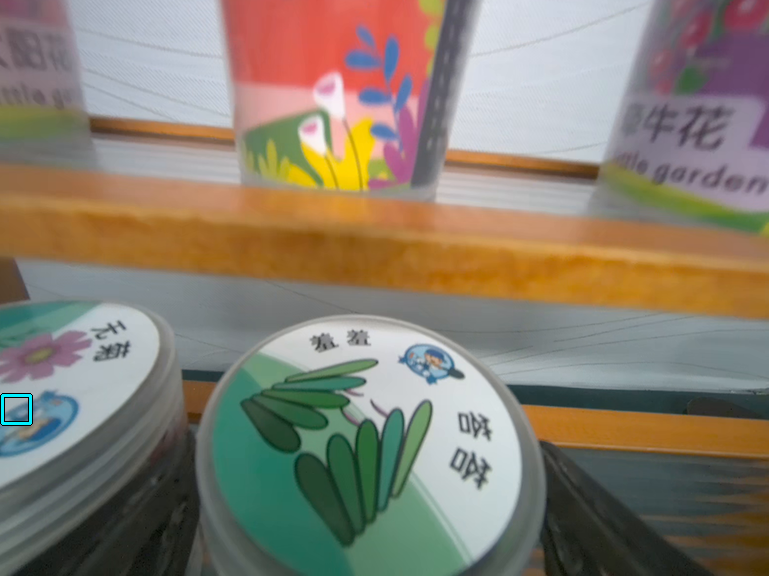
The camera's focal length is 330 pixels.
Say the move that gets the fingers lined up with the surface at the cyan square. In the wrist camera view, aligning the jaws with the surface at the cyan square takes a move of 0.079 meters to the left and 0.028 meters up.
